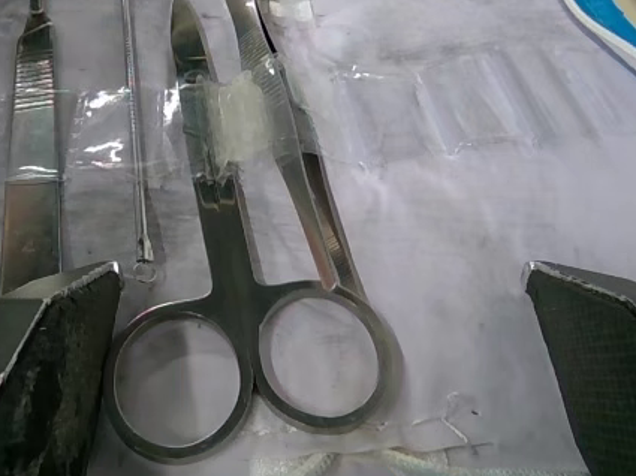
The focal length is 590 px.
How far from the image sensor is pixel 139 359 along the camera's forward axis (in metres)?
0.093

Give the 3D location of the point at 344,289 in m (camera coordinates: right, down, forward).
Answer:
(0.005, 0.009, 0.103)

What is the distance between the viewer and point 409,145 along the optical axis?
12.3cm

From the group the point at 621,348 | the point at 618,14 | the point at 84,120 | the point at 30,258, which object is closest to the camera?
the point at 621,348

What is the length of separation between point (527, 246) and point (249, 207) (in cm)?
5.2

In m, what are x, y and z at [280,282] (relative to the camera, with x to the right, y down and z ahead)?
(-0.007, 0.008, 0.103)

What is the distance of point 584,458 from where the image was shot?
0.086 m

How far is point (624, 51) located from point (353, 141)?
70 mm

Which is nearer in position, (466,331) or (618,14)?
(466,331)

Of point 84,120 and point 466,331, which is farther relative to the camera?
point 84,120

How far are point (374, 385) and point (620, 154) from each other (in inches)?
2.85

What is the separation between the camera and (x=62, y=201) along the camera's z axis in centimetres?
10.9

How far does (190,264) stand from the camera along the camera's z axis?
10.4 centimetres

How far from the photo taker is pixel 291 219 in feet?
0.365

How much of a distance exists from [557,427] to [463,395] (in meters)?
0.014

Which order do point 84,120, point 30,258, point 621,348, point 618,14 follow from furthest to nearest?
point 618,14
point 84,120
point 30,258
point 621,348

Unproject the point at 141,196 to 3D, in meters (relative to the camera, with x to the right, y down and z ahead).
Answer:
(-0.034, -0.008, 0.110)

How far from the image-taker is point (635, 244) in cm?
11.0

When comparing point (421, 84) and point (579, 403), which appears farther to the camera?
point (421, 84)

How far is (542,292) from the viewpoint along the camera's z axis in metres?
0.098

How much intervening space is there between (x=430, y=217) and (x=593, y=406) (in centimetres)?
4.2

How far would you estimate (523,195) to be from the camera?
4.57 inches

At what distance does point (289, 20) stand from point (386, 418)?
105 mm
